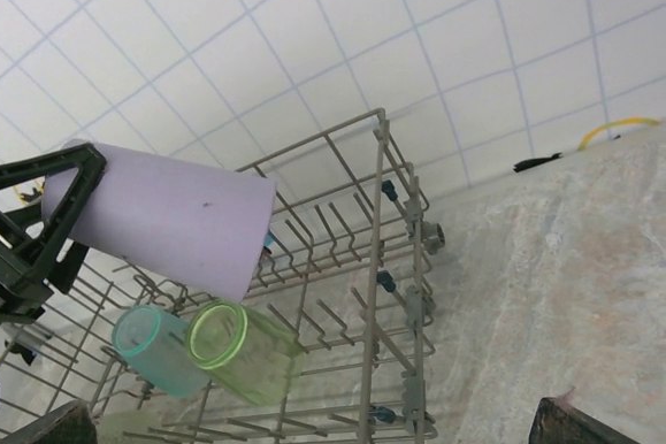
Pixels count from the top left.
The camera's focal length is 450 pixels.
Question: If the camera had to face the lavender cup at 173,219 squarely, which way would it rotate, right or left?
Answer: left

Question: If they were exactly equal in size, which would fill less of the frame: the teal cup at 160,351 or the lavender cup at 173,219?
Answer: the teal cup

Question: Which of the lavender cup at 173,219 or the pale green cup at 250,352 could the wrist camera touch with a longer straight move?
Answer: the pale green cup

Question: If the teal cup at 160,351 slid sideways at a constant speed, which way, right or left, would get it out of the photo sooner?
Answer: left

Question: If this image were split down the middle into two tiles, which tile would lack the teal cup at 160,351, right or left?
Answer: right

